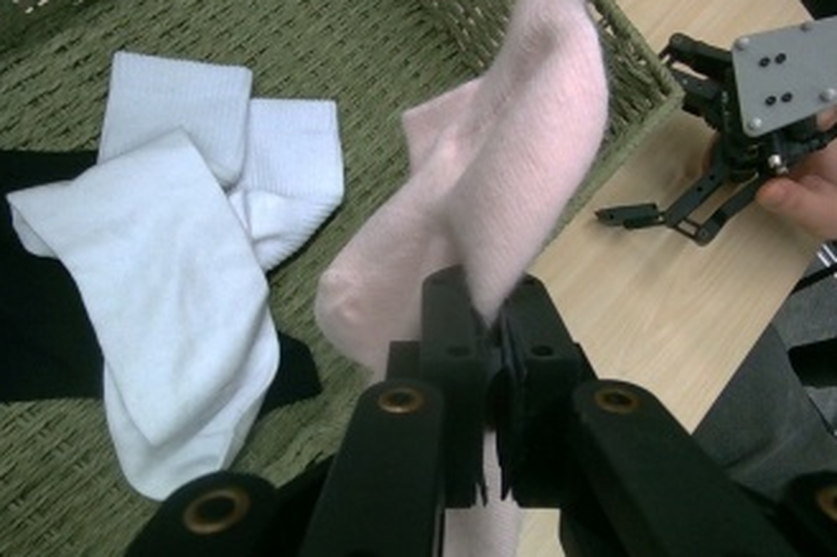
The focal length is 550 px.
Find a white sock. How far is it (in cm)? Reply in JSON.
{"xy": [138, 225], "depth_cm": 25.9}
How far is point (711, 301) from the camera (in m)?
0.406
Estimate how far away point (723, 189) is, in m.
0.385
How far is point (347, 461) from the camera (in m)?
0.060
